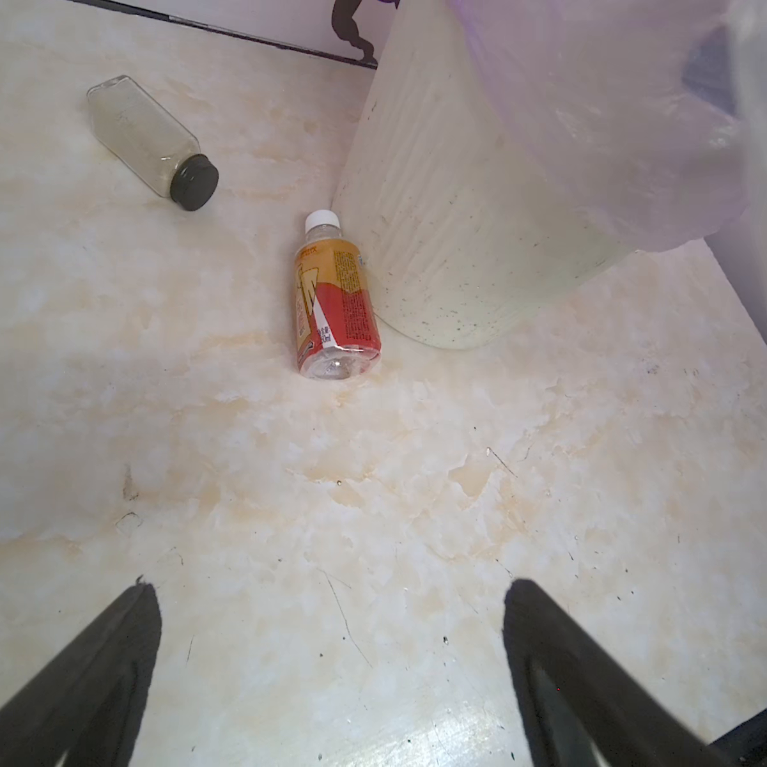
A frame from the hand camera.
Operator: Which vertical image direction should the gripper follow to keep its distance from the bottle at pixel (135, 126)?
Robot: down
Operator: Can you tell if your hand is to the left of the bottle?
Robot: no
Operator: fingertips to the left of the black lid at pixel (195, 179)?
Robot: no
Operator: Approaching the black lid: gripper up or down in frame?
Robot: up
